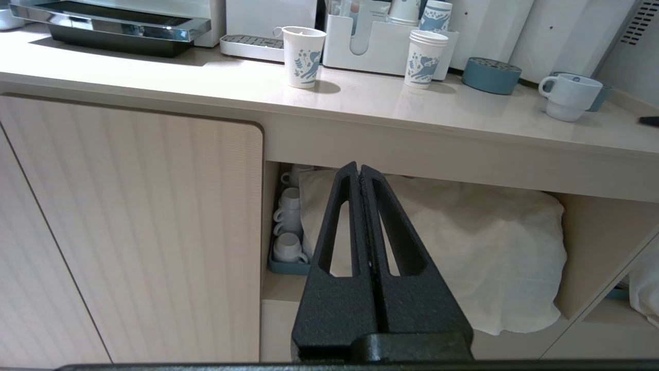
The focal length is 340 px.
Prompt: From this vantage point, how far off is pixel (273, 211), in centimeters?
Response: I'd say 88.7cm.

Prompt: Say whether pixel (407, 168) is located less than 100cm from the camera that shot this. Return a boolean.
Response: true

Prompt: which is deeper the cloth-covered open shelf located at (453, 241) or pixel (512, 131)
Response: I think the cloth-covered open shelf located at (453, 241).

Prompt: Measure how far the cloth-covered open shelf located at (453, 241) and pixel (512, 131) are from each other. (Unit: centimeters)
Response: About 34.6cm apart.

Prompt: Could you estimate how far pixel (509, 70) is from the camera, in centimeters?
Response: Roughly 73.5cm.

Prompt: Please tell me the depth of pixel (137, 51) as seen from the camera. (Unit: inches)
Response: That's 24.8in.

